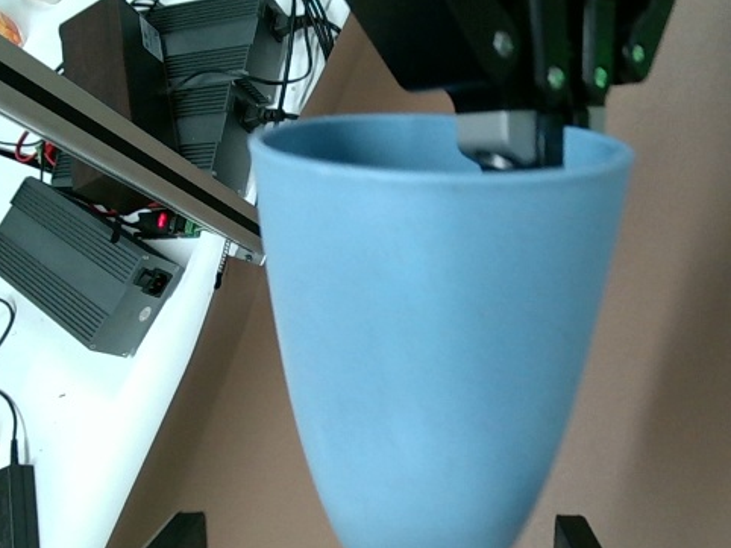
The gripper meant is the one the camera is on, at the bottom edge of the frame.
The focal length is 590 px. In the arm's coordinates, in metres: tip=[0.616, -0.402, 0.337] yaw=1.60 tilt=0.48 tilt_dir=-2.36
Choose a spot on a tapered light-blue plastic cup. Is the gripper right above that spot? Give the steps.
Tapered light-blue plastic cup: pixel (440, 352)
Going straight down, the gripper lands at: (391, 524)
Error right in the picture ~ 0.025 m
Error up in the picture ~ 0.043 m
Picture right, in the arm's axes = (cos(yaw), sin(yaw)) = (cos(1.60), sin(1.60)) = (-0.029, 1.000)
Picture up, in the arm's axes = (-sin(yaw), cos(yaw)) = (-1.000, -0.029)
Move = error right * picture right + error up * picture up = 0.025 * (-0.029, 1.000) + 0.043 * (-1.000, -0.029) = (-0.044, 0.024) m
Goal = tip + move = (0.616, -0.402) + (-0.044, 0.024) = (0.572, -0.378) m
Length of the move = sqrt((-0.044)**2 + 0.024**2) = 0.050 m
Lined up (within 0.02 m)? 0.050 >= 0.02, so no
